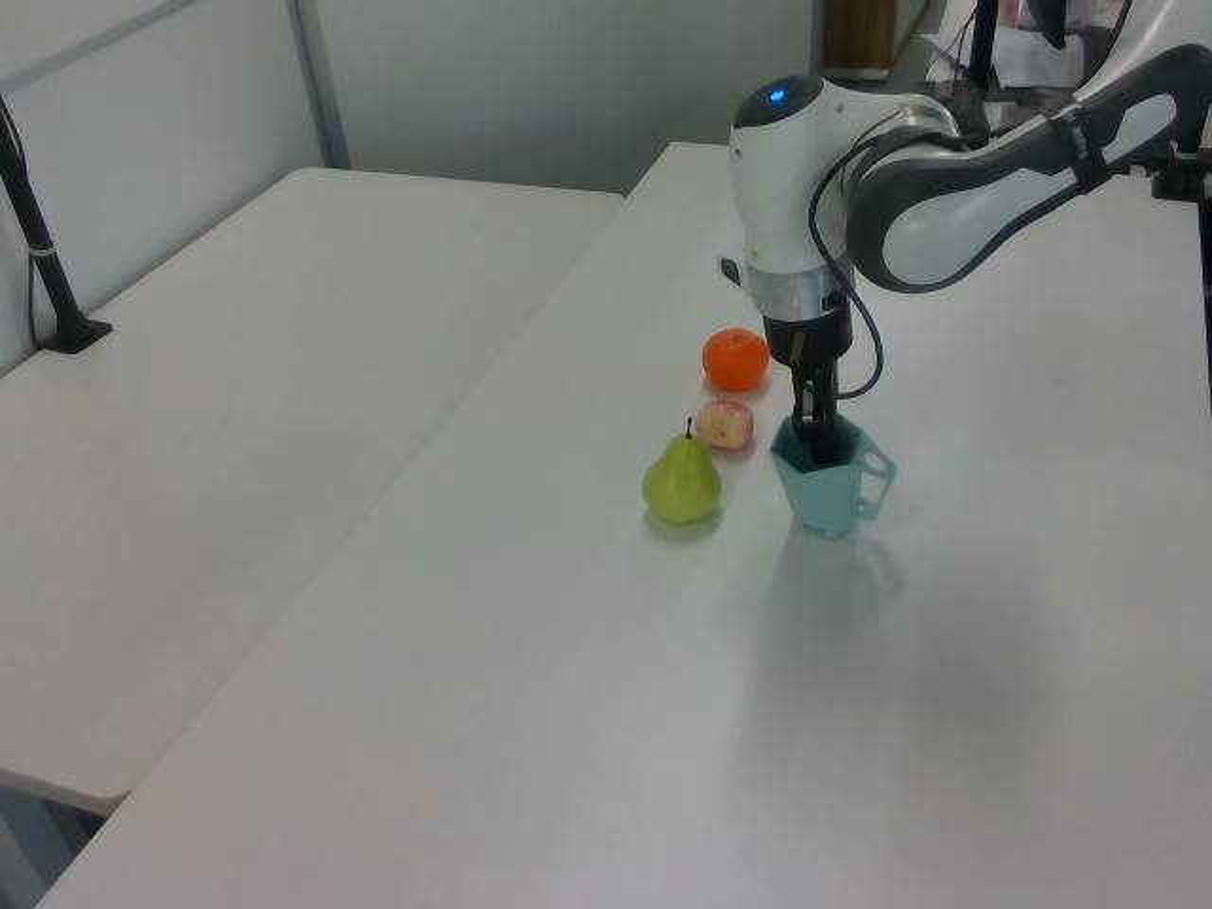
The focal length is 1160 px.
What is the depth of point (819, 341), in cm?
96.7
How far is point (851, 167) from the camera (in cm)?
86.7
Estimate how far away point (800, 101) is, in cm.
84.7
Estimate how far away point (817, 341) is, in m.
0.97
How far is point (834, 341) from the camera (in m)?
0.97
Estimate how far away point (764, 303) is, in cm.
95.6
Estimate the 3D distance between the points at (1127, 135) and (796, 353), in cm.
30.7
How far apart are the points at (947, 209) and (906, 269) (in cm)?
5.0
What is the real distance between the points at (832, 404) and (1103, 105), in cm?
34.8
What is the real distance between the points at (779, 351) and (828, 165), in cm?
17.6
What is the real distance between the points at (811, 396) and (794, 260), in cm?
13.7
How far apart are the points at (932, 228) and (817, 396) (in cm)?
23.5
